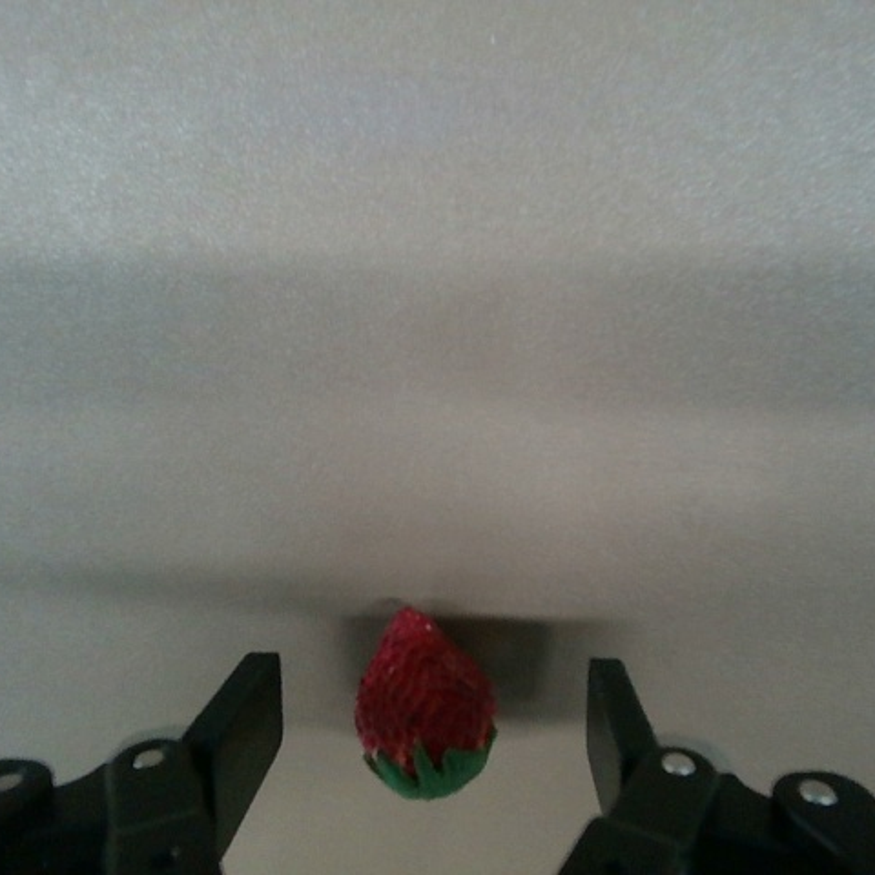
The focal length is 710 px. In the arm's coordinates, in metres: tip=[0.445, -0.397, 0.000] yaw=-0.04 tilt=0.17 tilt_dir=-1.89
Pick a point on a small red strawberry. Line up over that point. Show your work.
Small red strawberry: pixel (425, 710)
Going straight down, the gripper lands at: (433, 712)
Error right in the image ~ 0.001 m
Error up in the image ~ 0.012 m
Image right, in the arm's axes = (cos(yaw), sin(yaw)) = (cos(-0.04), sin(-0.04)) = (0.999, -0.040)
Image up, in the arm's axes = (-sin(yaw), cos(yaw)) = (0.040, 0.999)
Move = error right * image right + error up * image up = 0.001 * (0.999, -0.040) + 0.012 * (0.040, 0.999) = (0.001, 0.012) m
New position = tip + move = (0.445, -0.397) + (0.001, 0.012) = (0.446, -0.385) m
Length of the move = sqrt(0.001**2 + 0.012**2) = 0.012 m
Lined up before the move (within 0.02 m)? 0.012 < 0.02, so yes
